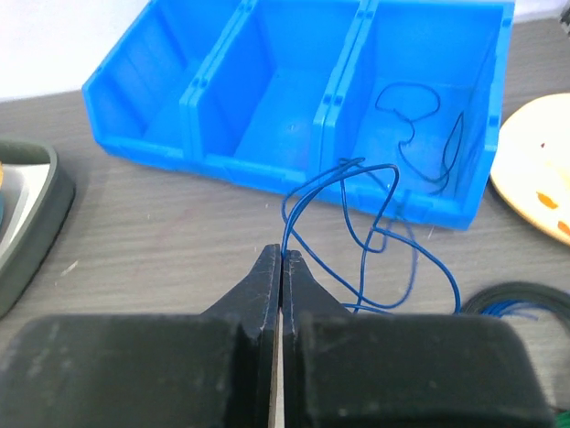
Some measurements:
In this picture, how far from the camera is pixel (x=437, y=22)? Roughly is fine.

~0.41 m

In this picture, how far from the camera is pixel (x=435, y=250)? Roughly is fine.

~0.37 m

In this picture, how far from the camera is pixel (x=552, y=205)? Roughly is fine.

~0.36 m

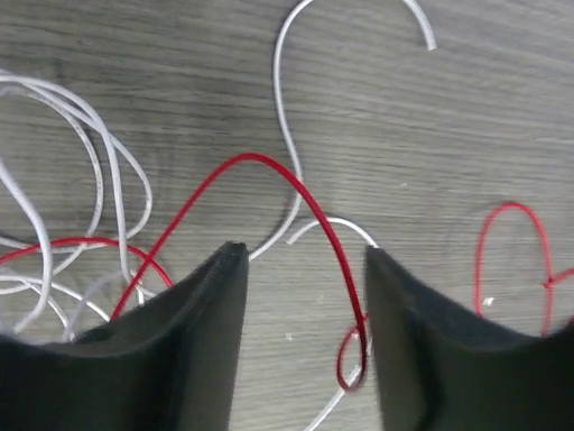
In this picture, how far from the camera is pixel (x=66, y=257)? Roughly is fine.

~0.16 m

In this picture, how far from the camera is pixel (x=256, y=281)? Roughly is fine.

~0.19 m

In this picture, how far from the camera is pixel (x=164, y=347)? Roughly is fine.

~0.07 m

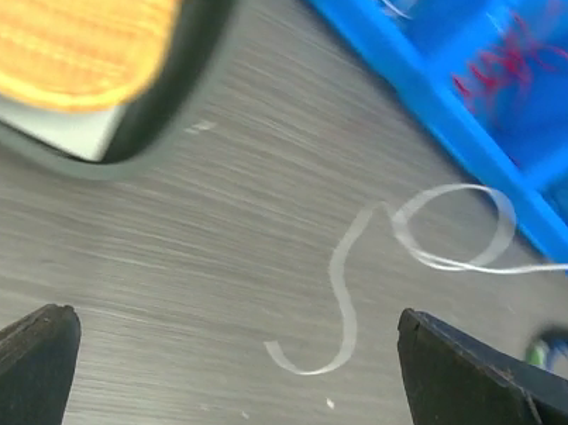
In this picture, how far from the camera is pixel (x=453, y=304)? Roughly is fine.

~0.55 m

In this picture, how far from the camera is pixel (x=113, y=287)? Roughly is fine.

~0.35 m

In this picture, how far from the camera is pixel (x=221, y=239)? Roughly is fine.

~0.41 m

